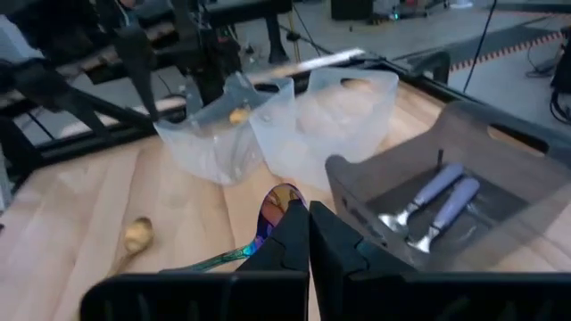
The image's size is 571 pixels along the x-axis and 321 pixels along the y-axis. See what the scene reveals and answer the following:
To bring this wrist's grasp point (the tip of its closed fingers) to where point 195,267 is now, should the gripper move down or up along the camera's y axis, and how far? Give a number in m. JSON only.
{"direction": "down", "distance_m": 0.090}

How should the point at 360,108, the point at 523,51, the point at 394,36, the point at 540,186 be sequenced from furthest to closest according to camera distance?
the point at 394,36, the point at 523,51, the point at 360,108, the point at 540,186

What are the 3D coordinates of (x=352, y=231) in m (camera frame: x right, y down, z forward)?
(0.019, 0.019, 0.079)

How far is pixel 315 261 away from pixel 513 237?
23.1cm

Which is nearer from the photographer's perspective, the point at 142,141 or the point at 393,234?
the point at 393,234

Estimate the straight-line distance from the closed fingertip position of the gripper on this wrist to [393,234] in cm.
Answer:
12.8

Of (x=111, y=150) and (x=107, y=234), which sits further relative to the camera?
(x=111, y=150)

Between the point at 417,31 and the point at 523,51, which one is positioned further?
the point at 417,31

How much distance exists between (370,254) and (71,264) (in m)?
0.389

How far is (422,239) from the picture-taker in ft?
0.907

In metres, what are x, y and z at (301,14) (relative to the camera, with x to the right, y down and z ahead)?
(0.313, -2.576, 5.022)

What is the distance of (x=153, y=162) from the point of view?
0.482 metres

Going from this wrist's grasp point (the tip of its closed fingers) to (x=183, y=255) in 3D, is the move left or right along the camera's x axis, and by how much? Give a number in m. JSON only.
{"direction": "left", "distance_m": 0.121}

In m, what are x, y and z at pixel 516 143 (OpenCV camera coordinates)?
(0.246, -0.020, 0.302)

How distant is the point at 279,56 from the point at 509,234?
11.075 ft

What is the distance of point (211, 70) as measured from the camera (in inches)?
20.95

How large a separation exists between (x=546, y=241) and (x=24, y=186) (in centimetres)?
72.2

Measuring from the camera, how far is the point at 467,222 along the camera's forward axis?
292 mm

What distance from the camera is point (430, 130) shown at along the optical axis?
333 mm

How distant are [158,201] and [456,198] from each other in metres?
0.371

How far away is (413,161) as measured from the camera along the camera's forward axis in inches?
13.48

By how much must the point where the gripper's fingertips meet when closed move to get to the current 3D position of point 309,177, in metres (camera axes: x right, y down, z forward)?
(0.023, 0.001, 0.262)

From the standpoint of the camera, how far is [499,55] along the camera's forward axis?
2.525 meters

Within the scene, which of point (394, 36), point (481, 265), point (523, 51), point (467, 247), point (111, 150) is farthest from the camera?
point (394, 36)

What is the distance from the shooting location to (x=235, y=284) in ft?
0.113

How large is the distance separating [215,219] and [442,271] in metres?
0.249

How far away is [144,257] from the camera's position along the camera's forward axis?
325 millimetres
